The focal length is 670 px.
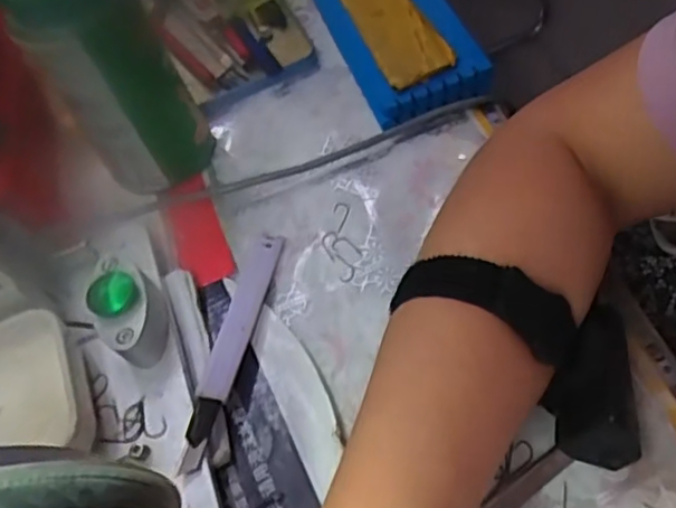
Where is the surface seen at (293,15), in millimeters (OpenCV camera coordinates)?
(-34, -181, 504)

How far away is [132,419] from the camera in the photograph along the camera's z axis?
0.354 meters

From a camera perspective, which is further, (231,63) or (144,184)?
(231,63)

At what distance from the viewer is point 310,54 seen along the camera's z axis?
0.470m

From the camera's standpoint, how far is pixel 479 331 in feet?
0.829

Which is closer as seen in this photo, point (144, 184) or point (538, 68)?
point (144, 184)

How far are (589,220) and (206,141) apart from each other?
0.257 meters

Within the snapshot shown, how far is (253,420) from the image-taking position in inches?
14.00

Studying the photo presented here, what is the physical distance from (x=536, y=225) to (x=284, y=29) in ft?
0.987

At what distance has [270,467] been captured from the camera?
13.40 inches

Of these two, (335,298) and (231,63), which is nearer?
(335,298)

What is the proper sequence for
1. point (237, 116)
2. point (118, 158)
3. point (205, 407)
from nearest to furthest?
point (205, 407)
point (118, 158)
point (237, 116)

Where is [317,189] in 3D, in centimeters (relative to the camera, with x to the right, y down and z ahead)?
(-1.2, -4.1, 42.3)

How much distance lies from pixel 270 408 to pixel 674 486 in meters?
0.194

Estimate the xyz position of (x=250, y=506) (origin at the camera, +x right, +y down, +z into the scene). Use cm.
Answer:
(-3.7, 11.3, 33.3)

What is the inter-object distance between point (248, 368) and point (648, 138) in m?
0.231

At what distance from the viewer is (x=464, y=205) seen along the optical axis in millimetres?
290

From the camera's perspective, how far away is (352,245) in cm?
39.9

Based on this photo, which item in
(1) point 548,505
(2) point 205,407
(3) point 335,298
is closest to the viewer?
(1) point 548,505

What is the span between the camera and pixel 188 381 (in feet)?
1.181

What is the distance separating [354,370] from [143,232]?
0.153 metres

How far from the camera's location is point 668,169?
0.909 feet

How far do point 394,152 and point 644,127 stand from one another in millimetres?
179
